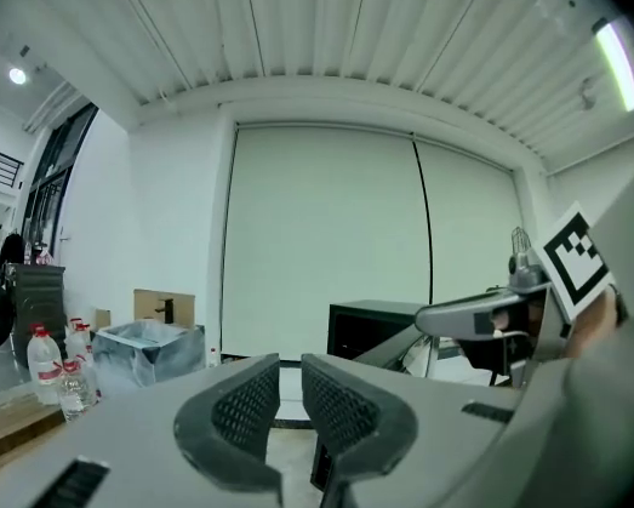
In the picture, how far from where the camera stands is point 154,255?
1.089 metres

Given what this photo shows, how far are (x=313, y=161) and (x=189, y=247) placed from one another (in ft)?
4.036

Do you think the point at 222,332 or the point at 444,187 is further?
the point at 444,187

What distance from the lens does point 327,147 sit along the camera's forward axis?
1.551m

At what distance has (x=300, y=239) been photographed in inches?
56.04

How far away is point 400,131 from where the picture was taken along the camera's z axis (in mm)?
1636

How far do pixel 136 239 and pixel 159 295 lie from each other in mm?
545

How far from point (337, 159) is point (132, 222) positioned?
6.175ft

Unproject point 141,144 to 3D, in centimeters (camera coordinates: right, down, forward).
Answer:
(-169.8, -114.2, 118.3)

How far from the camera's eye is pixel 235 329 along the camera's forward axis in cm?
128.9

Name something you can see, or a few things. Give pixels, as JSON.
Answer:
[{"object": "fridge", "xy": [375, 320]}]

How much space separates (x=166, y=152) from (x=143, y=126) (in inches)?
25.89

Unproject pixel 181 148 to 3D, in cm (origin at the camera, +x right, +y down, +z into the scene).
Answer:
(-114.6, -95.1, 121.8)

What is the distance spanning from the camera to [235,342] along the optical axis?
1.275m

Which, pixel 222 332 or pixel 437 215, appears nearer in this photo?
pixel 222 332

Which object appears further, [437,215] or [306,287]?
[437,215]

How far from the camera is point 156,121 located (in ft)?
4.035

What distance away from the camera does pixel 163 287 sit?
3.493 feet
